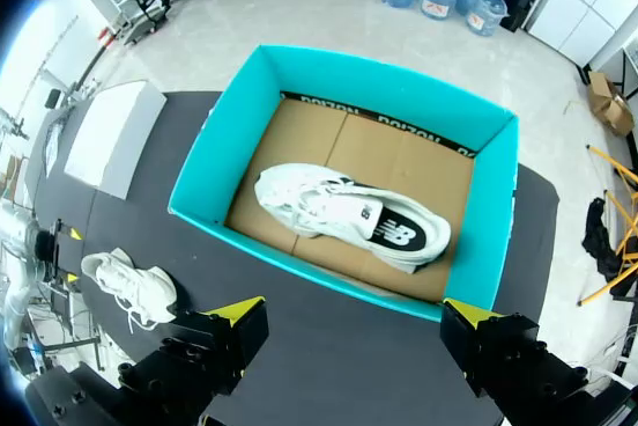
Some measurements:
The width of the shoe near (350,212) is 7.3 cm.
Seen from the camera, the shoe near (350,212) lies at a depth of 29.9 cm.
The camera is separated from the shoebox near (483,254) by 28.2 cm.
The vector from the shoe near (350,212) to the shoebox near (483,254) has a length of 17.9 cm.
